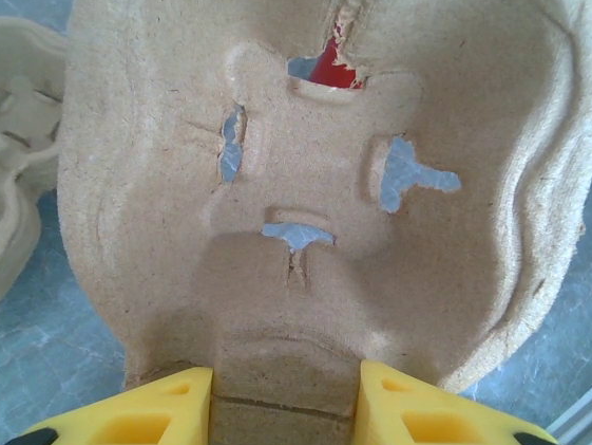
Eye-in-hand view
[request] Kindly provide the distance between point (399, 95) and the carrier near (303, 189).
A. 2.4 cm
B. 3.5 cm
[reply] B. 3.5 cm
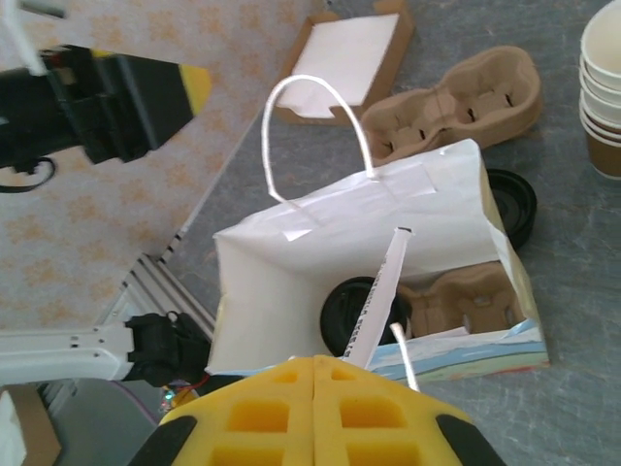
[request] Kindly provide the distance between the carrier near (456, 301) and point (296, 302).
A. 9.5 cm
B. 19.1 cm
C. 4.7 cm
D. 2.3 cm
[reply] B. 19.1 cm
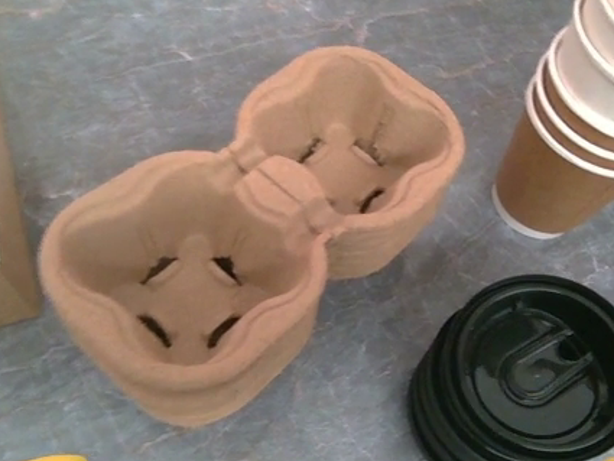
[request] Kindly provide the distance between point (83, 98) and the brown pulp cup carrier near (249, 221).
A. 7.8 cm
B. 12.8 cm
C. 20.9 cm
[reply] C. 20.9 cm
